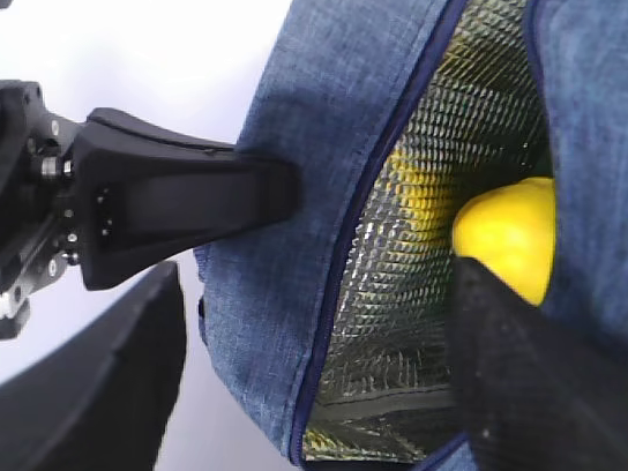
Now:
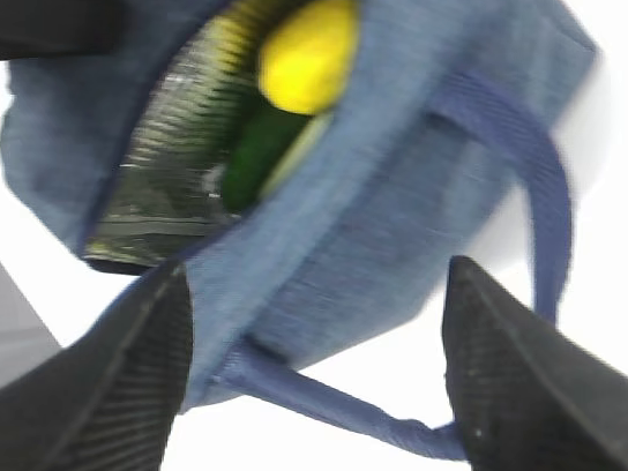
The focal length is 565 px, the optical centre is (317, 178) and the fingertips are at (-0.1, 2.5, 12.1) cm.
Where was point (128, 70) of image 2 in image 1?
[315, 232]
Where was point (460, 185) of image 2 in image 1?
out of view
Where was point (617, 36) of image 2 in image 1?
out of view
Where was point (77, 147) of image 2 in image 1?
[277, 327]
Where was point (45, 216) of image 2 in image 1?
[255, 412]
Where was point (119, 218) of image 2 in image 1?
[351, 397]
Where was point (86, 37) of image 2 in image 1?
[261, 208]
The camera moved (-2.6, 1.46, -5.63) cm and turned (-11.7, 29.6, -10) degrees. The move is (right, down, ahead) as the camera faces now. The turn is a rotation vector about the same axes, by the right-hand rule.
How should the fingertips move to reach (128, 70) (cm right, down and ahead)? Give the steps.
Same point in image 1: (315, 232)
Lens distortion: small
Without the rotation = (315, 232) rotated by (11.7, -29.6, 10) degrees = (-7, 83)
Disparity in x = -7 - 128 = -135 px
Pixels from centre = -7 - 317 = -324 px
Depth = (focal length * move right - pixels from centre * move ahead) / disparity = (565 * (-2.6) - (-324) * (-5.63)) / (-135) = (-1469 - 1824.12) / (-135) = -3293.12 / (-135) = 24.4 cm
Right of the camera = (x - centre x) * depth / focal length = (128 - 317) * 24.4 / 565 = -8.2 cm
Down from the camera = (y - centre y) * depth / focal length = (70 - 178) * 24.4 / 565 = -4.7 cm
Offset = (right, down, depth) - fingertips = (-8.2, -4.7, 24.4) - (-0.1, 2.5, 12.1) = (-8.1, -7.2, 12.3) cm
Between the fingers? no
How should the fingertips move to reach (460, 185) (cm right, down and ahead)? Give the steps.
Same point in image 1: out of view, so can't triangulate
Depth by eye ~ 18.8 cm
Right of the camera = (x - centre x) * depth / focal length = (460 - 317) * 18.8 / 565 = 4.8 cm
Down from the camera = (y - centre y) * depth / focal length = (185 - 178) * 18.8 / 565 = 0.2 cm
Offset = (right, down, depth) - fingertips = (4.8, 0.2, 18.8) - (-0.1, 2.5, 12.1) = (4.9, -2.3, 6.7) cm
Between the fingers? no
